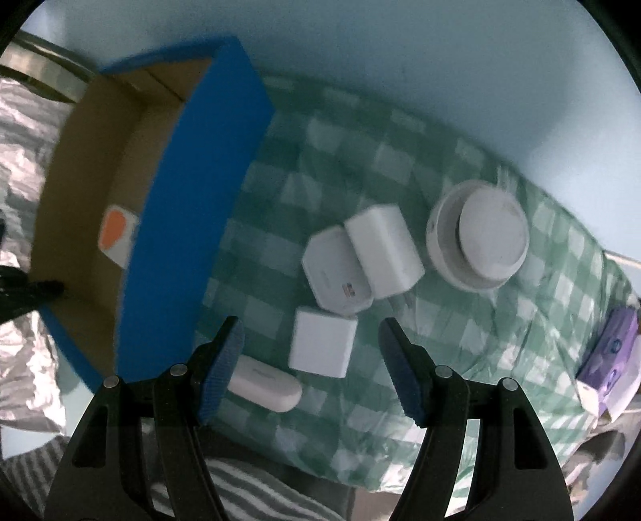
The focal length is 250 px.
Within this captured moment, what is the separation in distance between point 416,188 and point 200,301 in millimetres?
223

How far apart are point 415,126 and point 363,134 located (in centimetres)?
5.2

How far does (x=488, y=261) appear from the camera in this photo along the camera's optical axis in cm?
11.9

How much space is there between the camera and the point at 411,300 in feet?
0.635

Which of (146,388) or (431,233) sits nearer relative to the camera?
(146,388)

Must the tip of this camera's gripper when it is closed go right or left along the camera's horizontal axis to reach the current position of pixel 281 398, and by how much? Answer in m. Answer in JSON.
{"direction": "left", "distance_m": 0.025}

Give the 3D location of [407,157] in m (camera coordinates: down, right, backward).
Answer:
(-0.090, 0.084, -0.194)

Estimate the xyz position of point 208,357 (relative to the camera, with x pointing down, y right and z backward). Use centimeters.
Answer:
(3.6, -3.7, -7.9)

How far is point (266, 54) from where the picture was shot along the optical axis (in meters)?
0.182

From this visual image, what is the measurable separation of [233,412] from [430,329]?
0.696 feet

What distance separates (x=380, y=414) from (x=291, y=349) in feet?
0.374

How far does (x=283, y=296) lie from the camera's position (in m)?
0.210

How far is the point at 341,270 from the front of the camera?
0.183 m

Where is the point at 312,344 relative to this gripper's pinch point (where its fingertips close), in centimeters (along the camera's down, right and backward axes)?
(2.8, -0.1, -4.9)

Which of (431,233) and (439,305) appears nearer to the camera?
(431,233)

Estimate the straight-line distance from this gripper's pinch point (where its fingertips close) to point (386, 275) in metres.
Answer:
0.057

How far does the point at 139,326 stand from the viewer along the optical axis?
13.4 centimetres

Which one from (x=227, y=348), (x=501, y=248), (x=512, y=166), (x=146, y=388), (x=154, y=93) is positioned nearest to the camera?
(x=146, y=388)

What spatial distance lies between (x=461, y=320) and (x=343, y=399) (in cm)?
12.9

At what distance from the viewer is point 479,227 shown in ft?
0.394

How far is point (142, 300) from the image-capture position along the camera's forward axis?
133mm

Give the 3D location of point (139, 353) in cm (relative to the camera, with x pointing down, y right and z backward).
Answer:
(6.9, -12.6, -13.8)

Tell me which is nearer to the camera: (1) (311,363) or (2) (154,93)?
(1) (311,363)

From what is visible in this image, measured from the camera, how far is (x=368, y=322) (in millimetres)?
199

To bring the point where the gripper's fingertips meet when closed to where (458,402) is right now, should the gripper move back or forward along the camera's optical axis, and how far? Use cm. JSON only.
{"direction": "back", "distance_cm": 7.5}

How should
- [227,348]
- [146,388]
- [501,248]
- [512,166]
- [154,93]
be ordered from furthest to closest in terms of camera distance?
1. [154,93]
2. [512,166]
3. [501,248]
4. [227,348]
5. [146,388]

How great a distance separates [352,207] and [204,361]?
16.4cm
